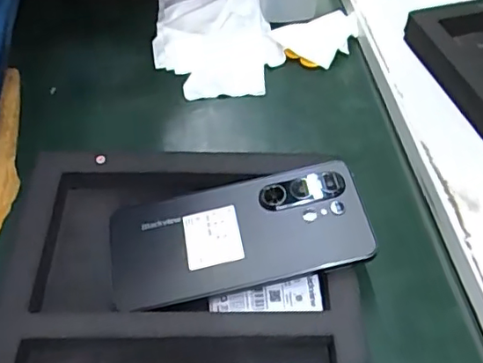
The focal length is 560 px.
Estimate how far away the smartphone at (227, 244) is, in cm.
36.9
